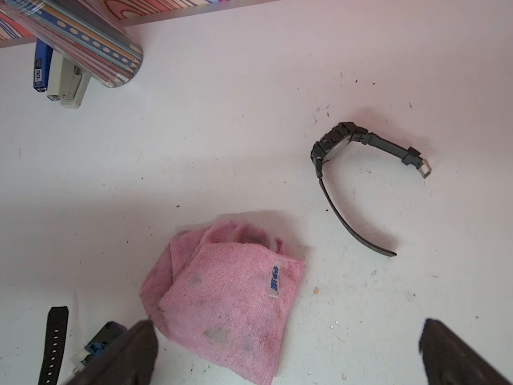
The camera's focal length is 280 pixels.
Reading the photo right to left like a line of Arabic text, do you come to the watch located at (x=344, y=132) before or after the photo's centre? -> Before
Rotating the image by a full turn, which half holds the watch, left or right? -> Right
